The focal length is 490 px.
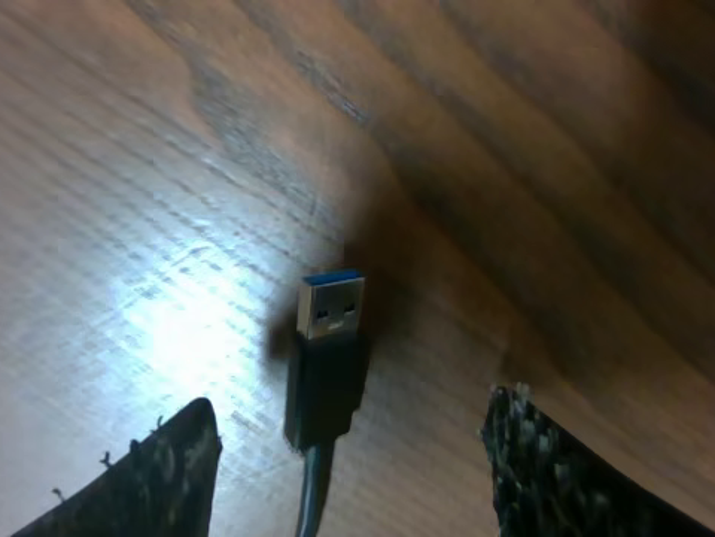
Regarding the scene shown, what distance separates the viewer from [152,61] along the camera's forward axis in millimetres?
99

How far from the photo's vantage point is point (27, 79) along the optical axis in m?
0.102

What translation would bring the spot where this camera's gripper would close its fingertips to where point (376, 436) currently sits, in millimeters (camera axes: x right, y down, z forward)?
(8, 6, 23)

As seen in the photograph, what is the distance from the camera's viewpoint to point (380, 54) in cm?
9.5

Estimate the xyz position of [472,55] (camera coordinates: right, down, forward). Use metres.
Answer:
(0.022, -0.041, 0.093)

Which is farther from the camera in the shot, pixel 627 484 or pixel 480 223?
pixel 480 223

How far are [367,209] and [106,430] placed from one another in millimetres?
90

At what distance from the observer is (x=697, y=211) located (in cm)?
9.8

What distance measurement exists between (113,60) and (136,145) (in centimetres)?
1.8

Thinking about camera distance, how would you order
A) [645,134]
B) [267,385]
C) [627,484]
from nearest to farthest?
[627,484] < [645,134] < [267,385]

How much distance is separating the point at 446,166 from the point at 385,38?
28 mm

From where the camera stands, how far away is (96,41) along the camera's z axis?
0.098 meters

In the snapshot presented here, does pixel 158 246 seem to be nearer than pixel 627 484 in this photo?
No

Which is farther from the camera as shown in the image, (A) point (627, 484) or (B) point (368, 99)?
(B) point (368, 99)

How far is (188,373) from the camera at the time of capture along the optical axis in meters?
0.118

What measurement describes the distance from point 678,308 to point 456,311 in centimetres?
4.6

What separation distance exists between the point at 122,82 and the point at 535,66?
8.4 cm

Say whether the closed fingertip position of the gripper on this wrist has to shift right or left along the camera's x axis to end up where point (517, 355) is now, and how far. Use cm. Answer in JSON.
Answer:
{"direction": "right", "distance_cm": 3.9}

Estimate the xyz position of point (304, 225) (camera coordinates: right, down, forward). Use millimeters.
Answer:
(-12, -9, 105)

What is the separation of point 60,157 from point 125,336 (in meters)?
0.044

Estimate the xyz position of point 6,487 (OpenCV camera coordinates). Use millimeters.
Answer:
(-100, 62, 133)

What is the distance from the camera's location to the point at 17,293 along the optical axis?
116 millimetres

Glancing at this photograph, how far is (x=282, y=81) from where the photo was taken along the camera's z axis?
0.097m

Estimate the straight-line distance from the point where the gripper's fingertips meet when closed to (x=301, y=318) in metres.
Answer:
0.026

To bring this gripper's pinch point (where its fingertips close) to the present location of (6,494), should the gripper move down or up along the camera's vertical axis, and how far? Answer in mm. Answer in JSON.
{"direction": "down", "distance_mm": 30}

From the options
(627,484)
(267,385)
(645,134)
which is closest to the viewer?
(627,484)

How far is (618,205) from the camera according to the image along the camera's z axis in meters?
0.099
